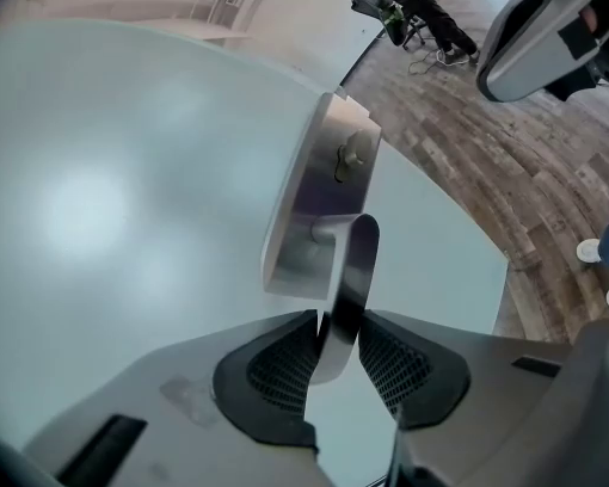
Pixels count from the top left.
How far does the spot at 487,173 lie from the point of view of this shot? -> 63 centimetres
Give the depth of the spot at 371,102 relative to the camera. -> 188 centimetres
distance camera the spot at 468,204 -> 72 centimetres
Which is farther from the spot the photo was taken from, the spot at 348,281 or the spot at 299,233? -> the spot at 299,233
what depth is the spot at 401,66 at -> 141 centimetres
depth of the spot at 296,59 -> 222 centimetres
